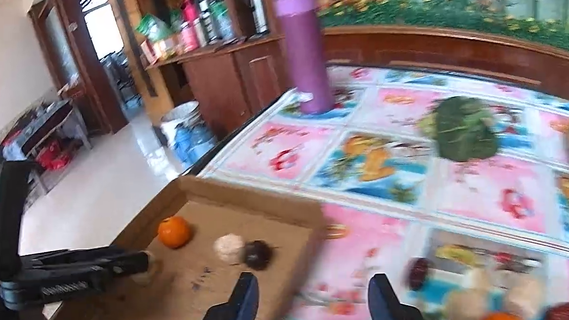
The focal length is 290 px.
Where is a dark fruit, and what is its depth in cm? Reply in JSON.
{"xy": [258, 254], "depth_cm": 24.9}
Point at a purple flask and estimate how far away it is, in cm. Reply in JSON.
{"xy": [295, 1], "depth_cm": 34.7}
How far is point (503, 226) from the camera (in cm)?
24.2
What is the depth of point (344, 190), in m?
0.321
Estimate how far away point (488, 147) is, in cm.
32.3
